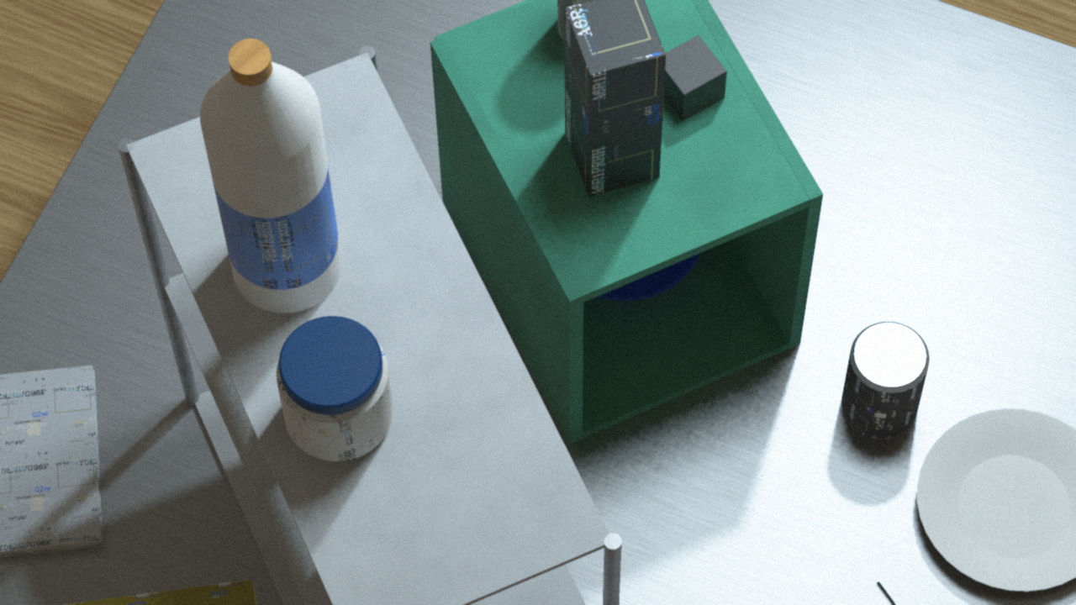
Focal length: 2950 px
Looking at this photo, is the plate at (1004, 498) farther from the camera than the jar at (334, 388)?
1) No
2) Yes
2)
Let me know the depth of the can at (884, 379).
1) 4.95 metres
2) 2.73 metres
2)
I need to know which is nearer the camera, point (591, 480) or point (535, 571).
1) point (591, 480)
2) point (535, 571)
2)
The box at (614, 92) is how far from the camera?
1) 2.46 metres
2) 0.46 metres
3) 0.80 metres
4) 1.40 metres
1)
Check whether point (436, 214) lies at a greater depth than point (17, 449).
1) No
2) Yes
1)
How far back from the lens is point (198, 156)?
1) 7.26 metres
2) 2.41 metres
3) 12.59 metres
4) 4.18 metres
2)
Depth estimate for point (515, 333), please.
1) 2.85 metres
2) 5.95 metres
1)
